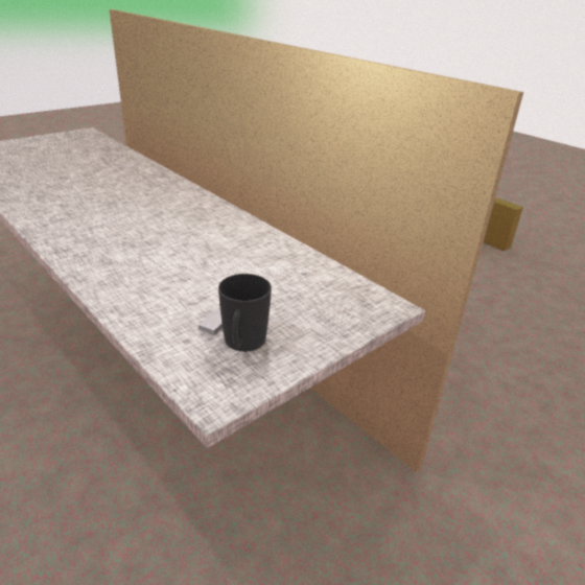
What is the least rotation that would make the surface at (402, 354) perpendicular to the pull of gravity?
~90 degrees
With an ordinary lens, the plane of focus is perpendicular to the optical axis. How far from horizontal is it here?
~58 degrees
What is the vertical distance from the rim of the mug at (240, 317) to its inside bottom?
~11.6 cm
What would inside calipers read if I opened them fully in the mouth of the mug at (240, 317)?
~9.1 cm
